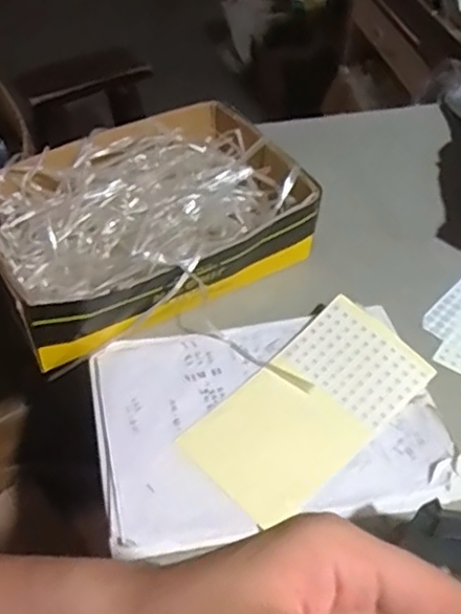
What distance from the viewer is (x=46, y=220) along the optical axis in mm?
731

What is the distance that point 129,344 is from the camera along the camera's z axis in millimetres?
696

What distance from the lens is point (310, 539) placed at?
0.784ft

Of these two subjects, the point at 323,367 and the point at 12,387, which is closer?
the point at 323,367

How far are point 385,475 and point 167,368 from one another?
23.0cm

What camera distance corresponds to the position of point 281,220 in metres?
0.707

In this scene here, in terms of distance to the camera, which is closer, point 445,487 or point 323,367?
point 445,487

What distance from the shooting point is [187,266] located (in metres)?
0.647

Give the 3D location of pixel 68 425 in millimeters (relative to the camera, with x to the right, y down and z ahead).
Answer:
(-263, 193, 1046)

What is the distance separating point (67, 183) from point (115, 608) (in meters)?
0.575

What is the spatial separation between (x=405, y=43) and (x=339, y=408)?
1.010 m

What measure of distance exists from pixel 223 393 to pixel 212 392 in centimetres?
1.1

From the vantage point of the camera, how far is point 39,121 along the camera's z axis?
1.533 m

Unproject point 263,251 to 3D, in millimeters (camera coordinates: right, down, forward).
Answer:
(35, -60, 724)

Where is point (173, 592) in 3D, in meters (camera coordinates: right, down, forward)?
(-0.021, 0.105, 0.244)

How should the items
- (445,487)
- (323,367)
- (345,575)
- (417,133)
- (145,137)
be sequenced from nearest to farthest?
(345,575)
(445,487)
(323,367)
(145,137)
(417,133)

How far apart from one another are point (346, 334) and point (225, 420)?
0.513ft

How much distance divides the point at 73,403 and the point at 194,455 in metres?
0.470

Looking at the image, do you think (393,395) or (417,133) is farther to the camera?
(417,133)

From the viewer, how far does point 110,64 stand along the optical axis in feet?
5.276

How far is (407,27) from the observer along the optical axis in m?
1.382

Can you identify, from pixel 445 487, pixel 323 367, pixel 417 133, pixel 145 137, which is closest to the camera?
pixel 445 487

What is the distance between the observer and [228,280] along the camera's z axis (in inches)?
28.65
